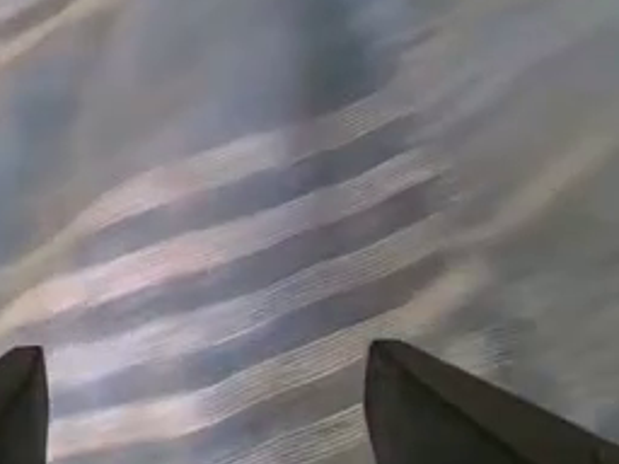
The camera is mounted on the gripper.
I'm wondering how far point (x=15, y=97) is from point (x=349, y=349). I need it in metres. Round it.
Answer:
0.11 m
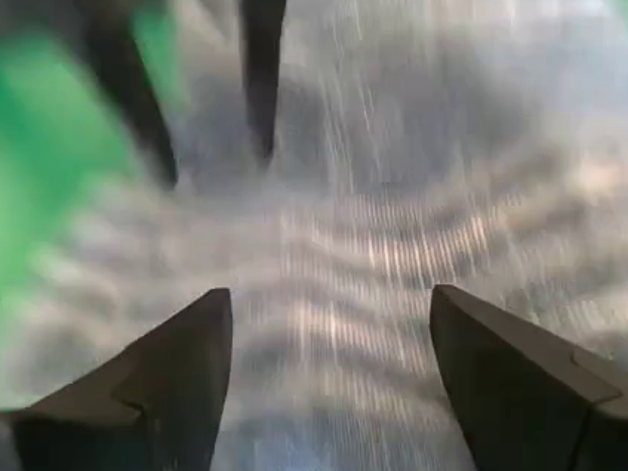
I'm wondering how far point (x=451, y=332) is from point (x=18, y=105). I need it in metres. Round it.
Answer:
0.29 m
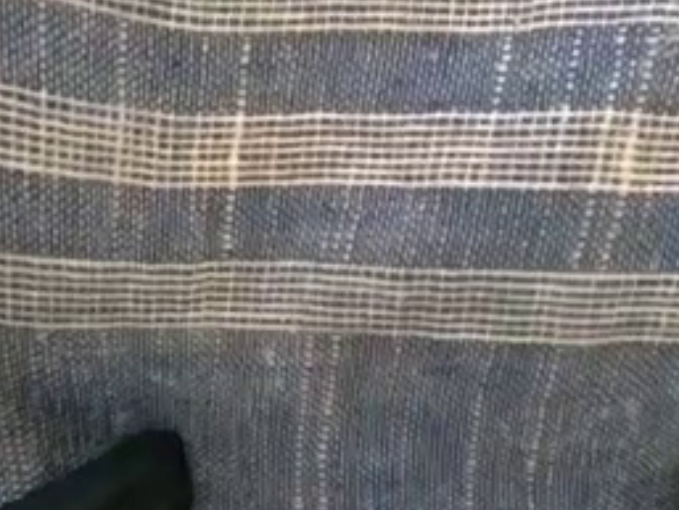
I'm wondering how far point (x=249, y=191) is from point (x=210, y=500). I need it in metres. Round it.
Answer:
0.04 m
